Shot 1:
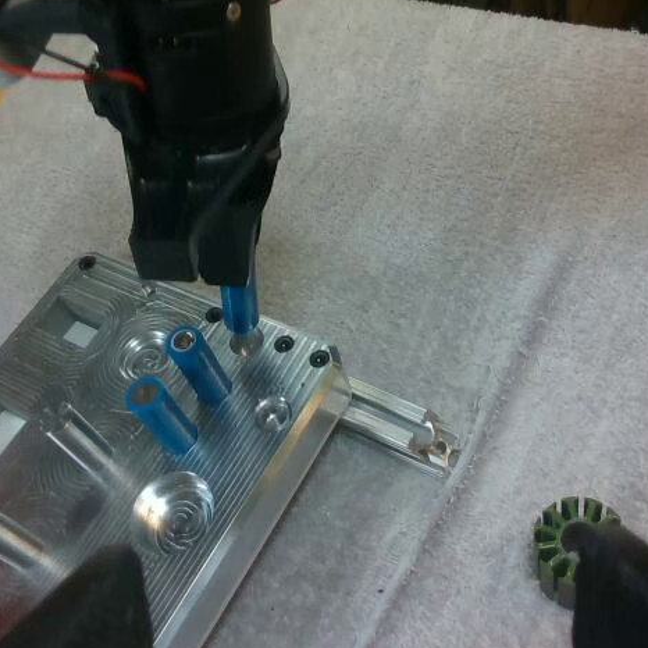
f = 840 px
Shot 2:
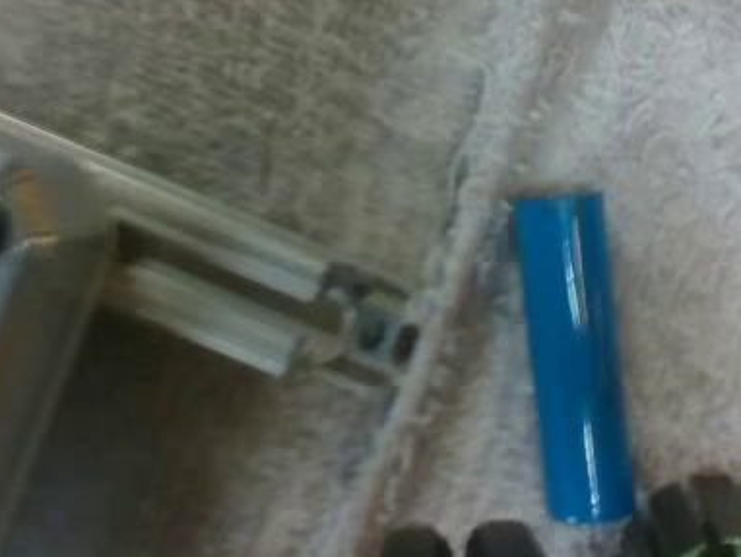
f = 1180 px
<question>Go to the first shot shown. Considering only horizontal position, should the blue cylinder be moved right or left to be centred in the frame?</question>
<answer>Right.</answer>
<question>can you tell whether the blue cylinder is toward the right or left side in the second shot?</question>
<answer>Right.</answer>
